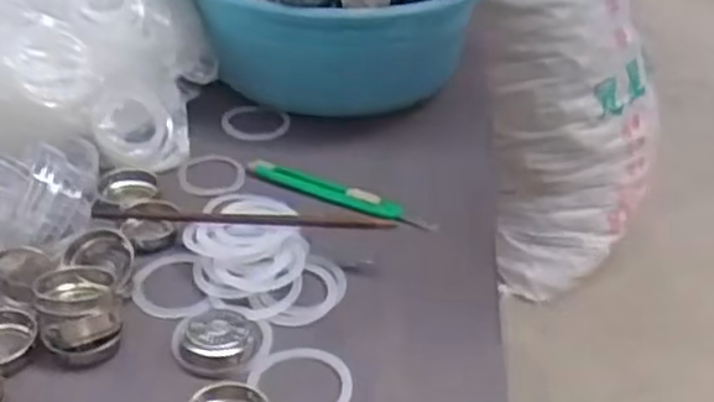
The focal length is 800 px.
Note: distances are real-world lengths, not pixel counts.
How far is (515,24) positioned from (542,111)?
0.551ft

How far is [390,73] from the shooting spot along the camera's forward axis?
2.189 ft

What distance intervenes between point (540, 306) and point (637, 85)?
0.460 meters

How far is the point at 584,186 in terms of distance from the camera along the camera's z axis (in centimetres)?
155.6

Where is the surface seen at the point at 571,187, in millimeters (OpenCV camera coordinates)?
(410, -26, 1549)

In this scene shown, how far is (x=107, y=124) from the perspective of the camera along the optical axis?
598 mm

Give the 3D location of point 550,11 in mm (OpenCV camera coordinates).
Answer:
(333, -327, 1390)

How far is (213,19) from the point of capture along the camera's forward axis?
0.646 m

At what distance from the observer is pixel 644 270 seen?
1.619 meters

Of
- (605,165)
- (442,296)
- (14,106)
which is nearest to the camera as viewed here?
(442,296)

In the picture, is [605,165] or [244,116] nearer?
[244,116]

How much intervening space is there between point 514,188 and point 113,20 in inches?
40.18

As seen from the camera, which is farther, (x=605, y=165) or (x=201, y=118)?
(x=605, y=165)

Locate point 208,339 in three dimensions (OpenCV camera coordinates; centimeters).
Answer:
(-8.7, 8.1, 47.1)

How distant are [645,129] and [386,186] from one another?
3.403 ft

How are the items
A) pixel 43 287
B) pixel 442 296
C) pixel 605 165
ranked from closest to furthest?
pixel 43 287 → pixel 442 296 → pixel 605 165

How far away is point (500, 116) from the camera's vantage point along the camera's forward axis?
1418mm

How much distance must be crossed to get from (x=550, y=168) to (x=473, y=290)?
103.2 centimetres

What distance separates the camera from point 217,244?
513 millimetres

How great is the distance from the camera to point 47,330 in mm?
438

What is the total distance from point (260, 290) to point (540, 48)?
3.446ft

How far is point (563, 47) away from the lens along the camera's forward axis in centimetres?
142.9

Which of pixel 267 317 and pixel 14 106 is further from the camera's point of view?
pixel 14 106
